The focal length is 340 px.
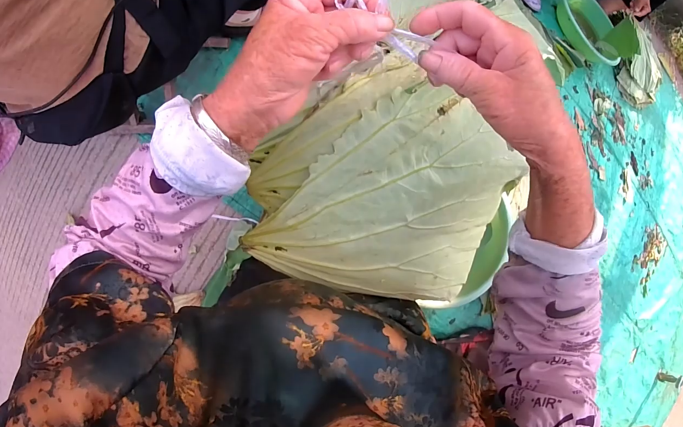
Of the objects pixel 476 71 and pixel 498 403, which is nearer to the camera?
pixel 476 71

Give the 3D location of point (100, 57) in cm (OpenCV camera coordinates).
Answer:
(-27.8, -18.6, 28.3)

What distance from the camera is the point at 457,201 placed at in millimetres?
344

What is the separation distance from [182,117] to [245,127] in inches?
1.69

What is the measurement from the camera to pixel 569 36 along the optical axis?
885mm

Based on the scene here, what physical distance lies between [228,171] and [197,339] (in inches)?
4.54

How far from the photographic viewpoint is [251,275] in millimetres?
431

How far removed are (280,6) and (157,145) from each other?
12.1 centimetres

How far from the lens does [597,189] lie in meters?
0.900

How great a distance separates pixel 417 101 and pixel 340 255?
0.178 metres

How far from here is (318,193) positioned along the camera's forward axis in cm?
32.4

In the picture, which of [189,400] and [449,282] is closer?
[189,400]

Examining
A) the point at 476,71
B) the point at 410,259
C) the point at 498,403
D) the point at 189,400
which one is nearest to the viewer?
the point at 189,400

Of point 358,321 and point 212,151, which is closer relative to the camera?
point 212,151

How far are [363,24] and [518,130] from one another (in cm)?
11.0

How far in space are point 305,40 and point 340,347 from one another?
0.214 meters

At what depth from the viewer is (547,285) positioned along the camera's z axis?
223 millimetres

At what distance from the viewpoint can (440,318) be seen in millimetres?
782

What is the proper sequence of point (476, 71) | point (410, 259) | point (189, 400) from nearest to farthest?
point (189, 400) → point (476, 71) → point (410, 259)

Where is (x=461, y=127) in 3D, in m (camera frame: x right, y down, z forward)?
(0.120, -0.086, 0.312)

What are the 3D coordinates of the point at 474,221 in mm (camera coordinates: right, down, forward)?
(164, 9, 387)

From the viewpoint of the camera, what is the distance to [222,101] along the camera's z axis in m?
0.186

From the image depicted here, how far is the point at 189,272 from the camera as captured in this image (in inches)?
28.37
